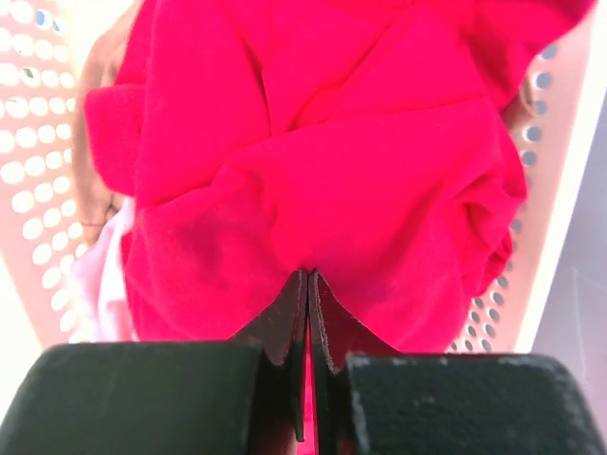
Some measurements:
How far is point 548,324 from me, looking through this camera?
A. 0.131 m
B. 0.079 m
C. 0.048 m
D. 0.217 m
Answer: D
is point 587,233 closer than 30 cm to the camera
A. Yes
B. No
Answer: A
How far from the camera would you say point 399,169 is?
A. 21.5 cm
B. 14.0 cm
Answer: B
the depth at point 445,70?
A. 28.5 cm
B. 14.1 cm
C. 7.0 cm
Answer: B
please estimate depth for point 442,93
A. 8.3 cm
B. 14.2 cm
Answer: B
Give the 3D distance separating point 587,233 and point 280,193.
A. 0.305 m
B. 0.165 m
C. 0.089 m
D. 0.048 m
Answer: B
